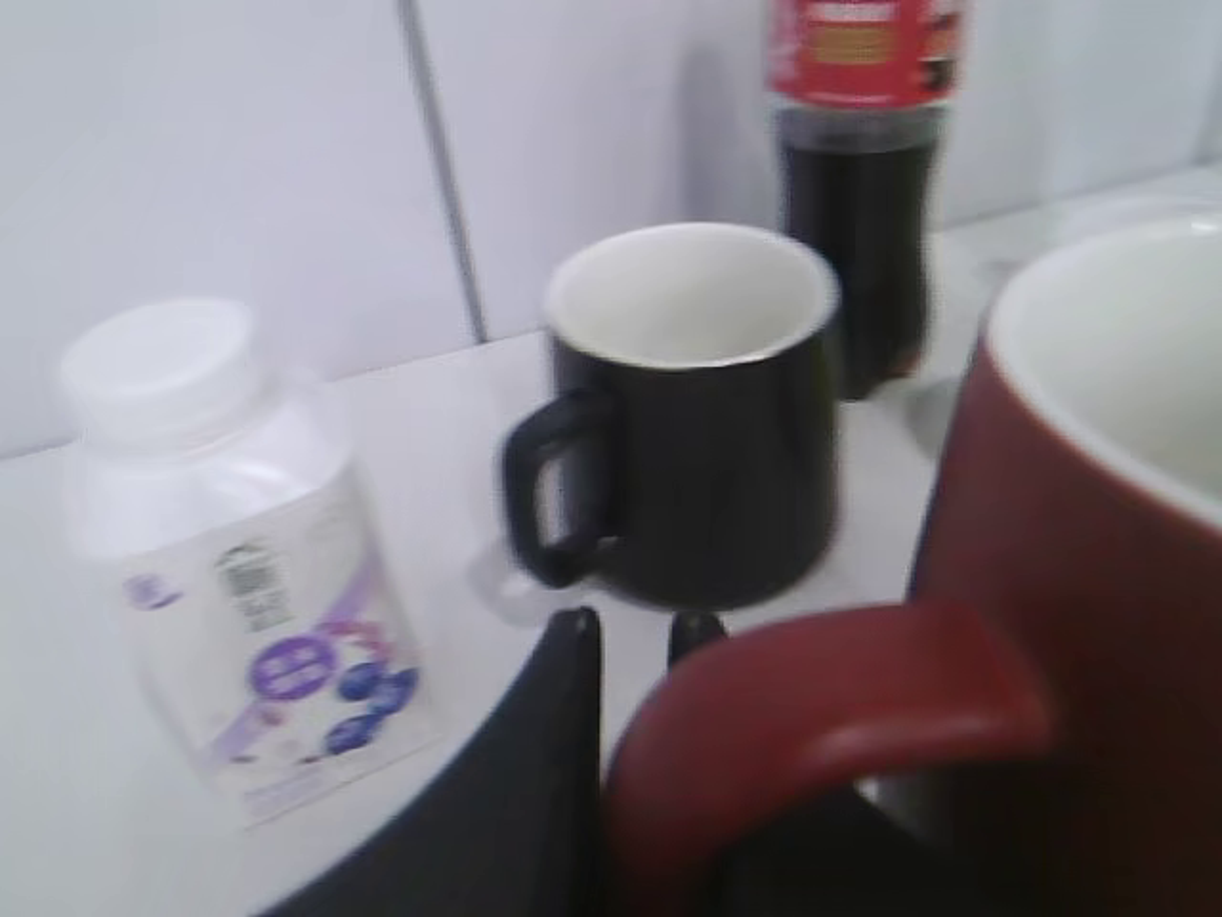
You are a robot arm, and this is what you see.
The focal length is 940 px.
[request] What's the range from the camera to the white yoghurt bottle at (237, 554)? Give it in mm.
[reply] 192 millimetres
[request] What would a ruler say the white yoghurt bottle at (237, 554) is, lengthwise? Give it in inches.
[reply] 5.0 inches
